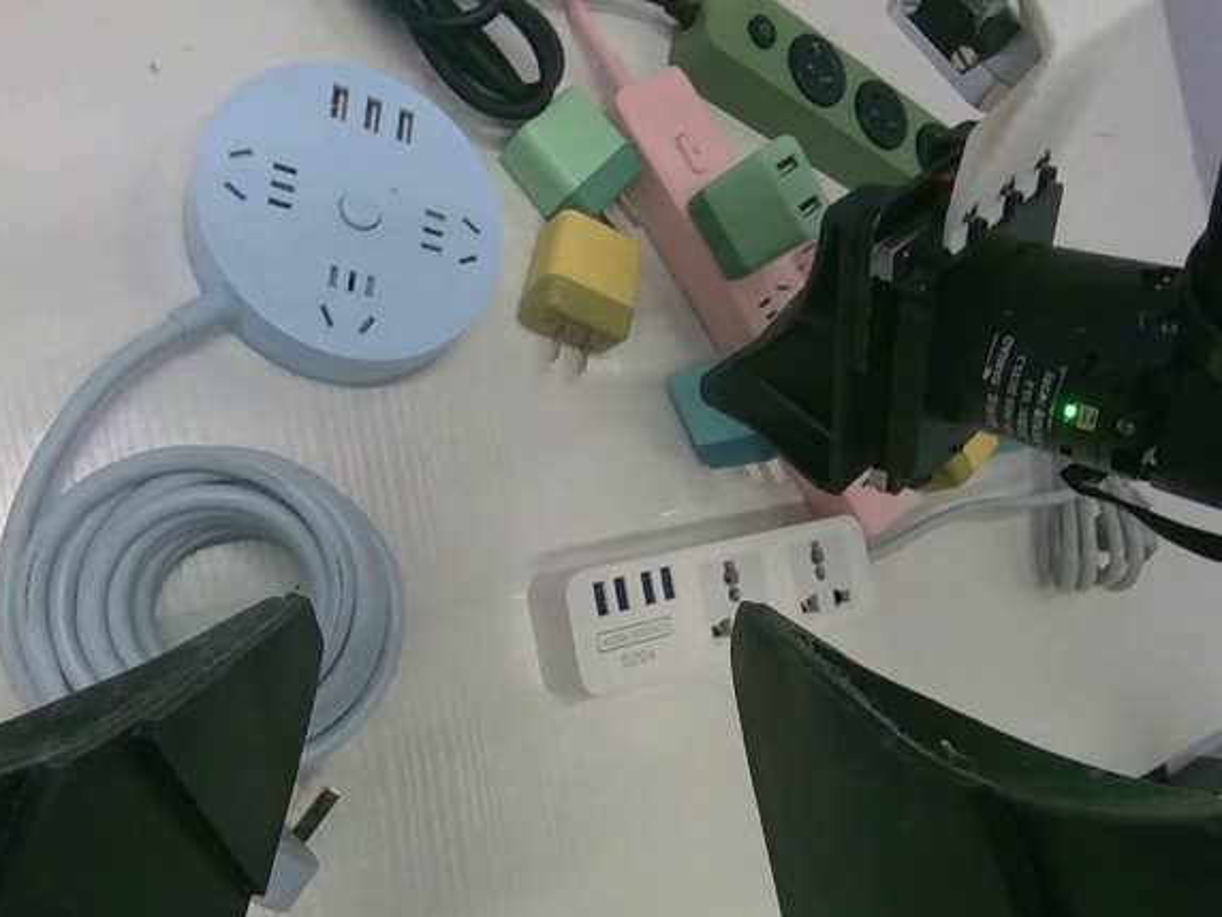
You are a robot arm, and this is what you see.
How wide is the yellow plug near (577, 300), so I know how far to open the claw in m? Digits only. 0.044
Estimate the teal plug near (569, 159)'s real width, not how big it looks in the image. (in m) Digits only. 0.045
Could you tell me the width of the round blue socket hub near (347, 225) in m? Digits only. 0.105
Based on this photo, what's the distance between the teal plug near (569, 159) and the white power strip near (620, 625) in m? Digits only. 0.186
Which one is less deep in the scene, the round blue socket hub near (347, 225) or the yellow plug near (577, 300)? round blue socket hub
